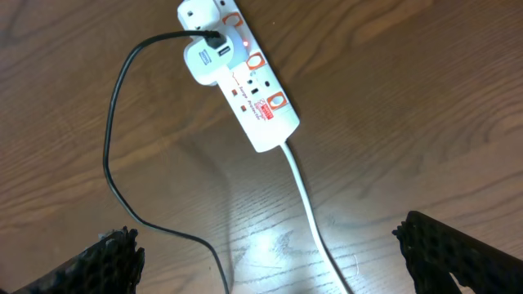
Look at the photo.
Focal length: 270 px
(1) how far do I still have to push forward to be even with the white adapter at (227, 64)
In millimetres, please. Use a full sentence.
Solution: Measured along the approach axis, the fingertips are short of the white adapter at (227, 64) by 225 mm.
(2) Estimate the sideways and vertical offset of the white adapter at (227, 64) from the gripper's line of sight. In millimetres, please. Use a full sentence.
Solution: For a straight-on approach to the white adapter at (227, 64), shift the end effector 36 mm to the left and 33 mm up.
